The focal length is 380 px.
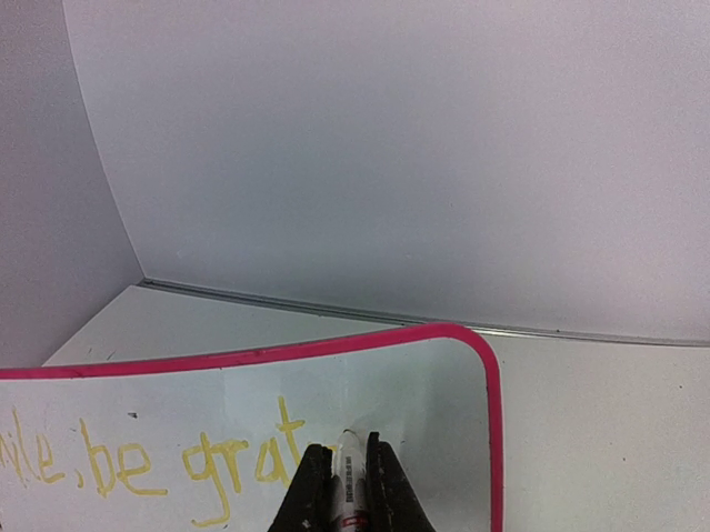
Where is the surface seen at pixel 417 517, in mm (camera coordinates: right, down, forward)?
(12, 48, 62)

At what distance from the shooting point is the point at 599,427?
337mm

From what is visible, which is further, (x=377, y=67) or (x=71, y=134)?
(x=71, y=134)

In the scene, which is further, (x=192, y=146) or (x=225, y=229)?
(x=225, y=229)

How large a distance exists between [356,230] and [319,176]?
9.1 centimetres

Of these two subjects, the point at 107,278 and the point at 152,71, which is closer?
the point at 152,71

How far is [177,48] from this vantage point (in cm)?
46.9

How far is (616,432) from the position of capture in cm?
32.5

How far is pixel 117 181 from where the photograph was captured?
26.56 inches

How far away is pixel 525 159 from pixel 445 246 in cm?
15.7

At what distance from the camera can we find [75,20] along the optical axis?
0.496 m

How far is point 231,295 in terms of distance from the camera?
0.694 meters

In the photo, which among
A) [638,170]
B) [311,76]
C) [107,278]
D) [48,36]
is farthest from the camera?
[107,278]

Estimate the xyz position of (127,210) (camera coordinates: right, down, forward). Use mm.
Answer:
(-481, -119, 710)

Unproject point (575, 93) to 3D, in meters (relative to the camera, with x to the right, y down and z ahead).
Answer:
(0.237, -0.184, 0.339)

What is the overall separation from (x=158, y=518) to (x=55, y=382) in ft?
0.298

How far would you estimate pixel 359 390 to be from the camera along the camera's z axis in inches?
5.82

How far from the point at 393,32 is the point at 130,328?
641 millimetres

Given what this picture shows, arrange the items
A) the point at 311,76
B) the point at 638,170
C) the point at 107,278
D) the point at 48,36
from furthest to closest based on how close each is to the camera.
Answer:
the point at 107,278
the point at 48,36
the point at 311,76
the point at 638,170

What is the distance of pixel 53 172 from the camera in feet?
1.867

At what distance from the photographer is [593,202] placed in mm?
391

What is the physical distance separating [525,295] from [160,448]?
18.52 inches

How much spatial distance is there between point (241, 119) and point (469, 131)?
31.1cm
